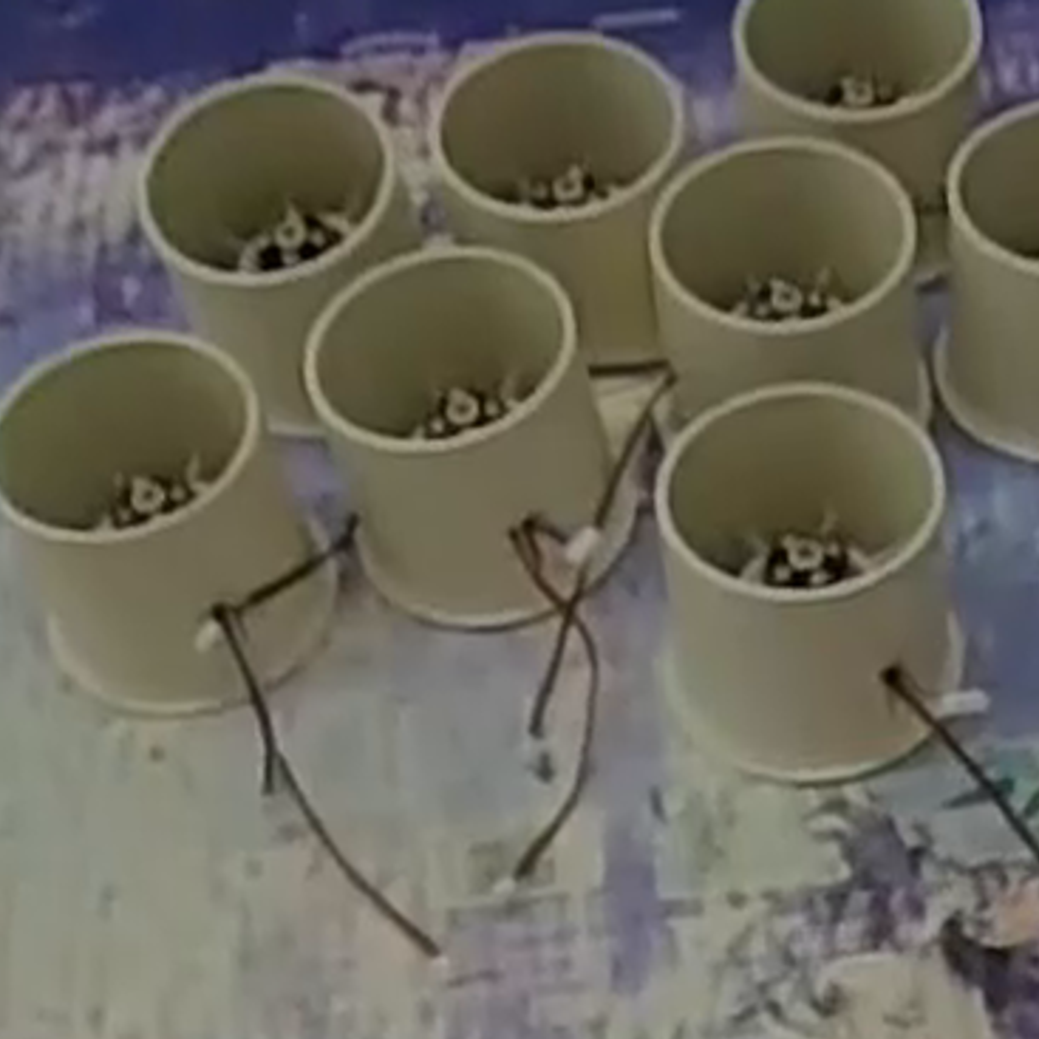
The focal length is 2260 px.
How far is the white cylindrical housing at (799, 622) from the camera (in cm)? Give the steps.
Edge pixels: (804, 382), (804, 783)
True span: about 7.4 cm
Span in pixels = 783 - 382 = 401 px
Depth = focal length * true span / span in pixels = 2260 * 7.4 / 401 = 41.7 cm
